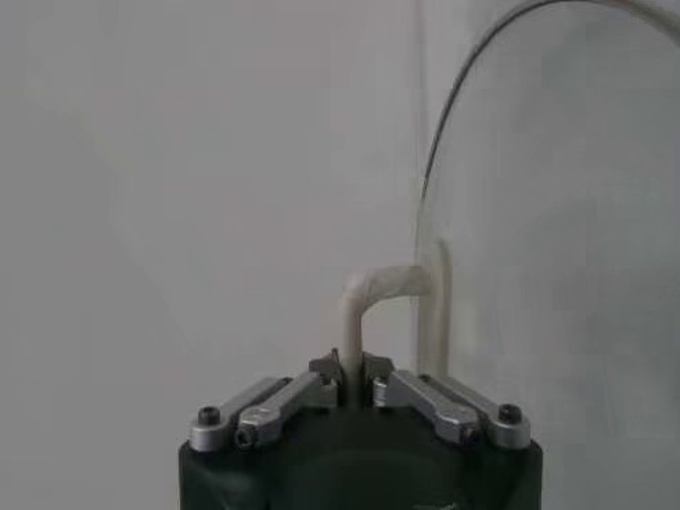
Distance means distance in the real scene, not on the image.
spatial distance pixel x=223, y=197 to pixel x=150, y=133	11.0 centimetres.
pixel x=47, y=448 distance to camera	49.6 centimetres.
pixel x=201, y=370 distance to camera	52.8 centimetres.
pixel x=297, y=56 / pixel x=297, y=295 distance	28.0 centimetres.
